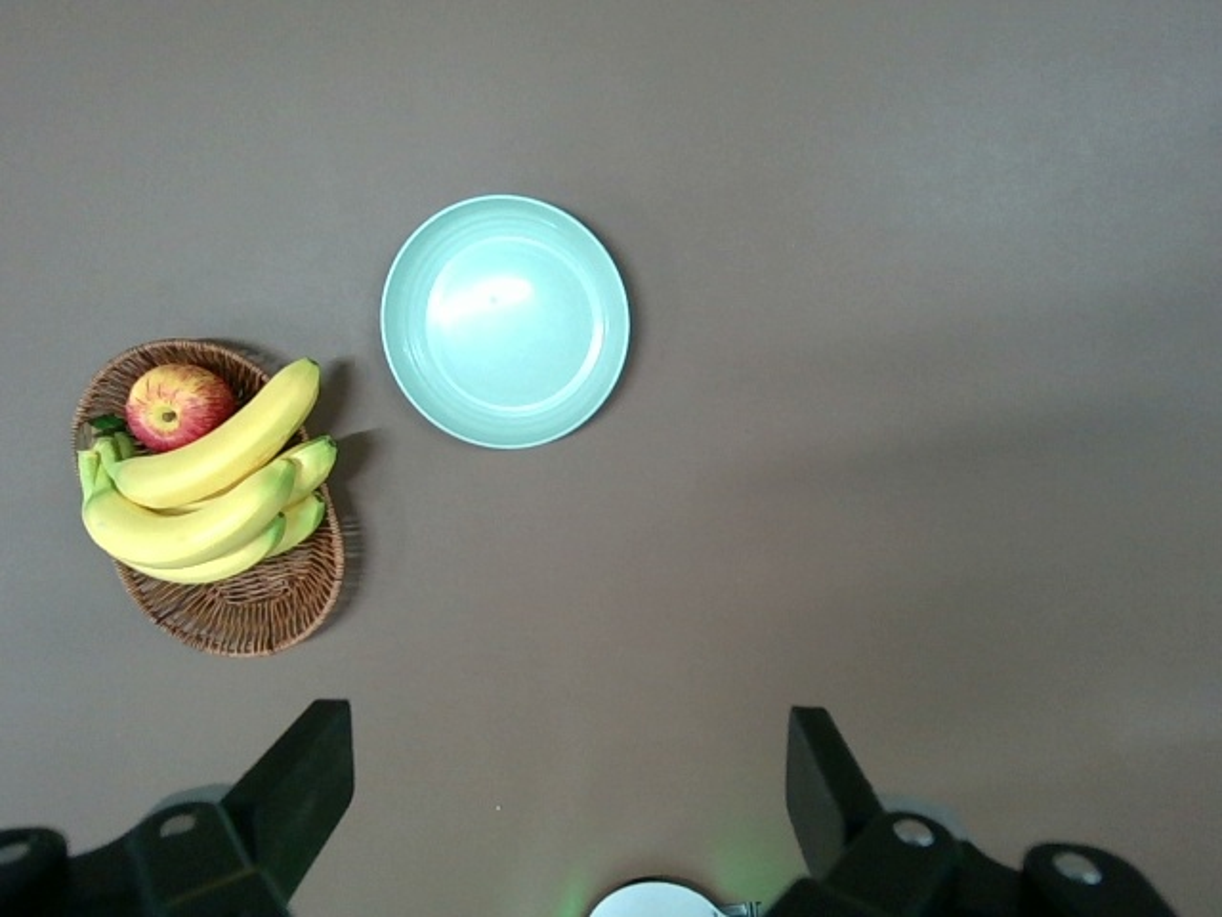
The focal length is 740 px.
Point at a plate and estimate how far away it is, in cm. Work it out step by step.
Location: (503, 297)
Endpoints: (505, 195), (505, 447)
Size in the image = 447 − 195 = 252 px
True size ≈ 19.8 cm
Depth = focal length × true size / size in the image = 740 × 19.8 / 252 = 58.1 cm
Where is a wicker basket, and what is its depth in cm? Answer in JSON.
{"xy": [256, 612], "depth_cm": 66.1}
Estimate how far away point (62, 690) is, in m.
0.699
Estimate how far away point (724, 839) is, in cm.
71.1
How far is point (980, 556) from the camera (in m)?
0.641
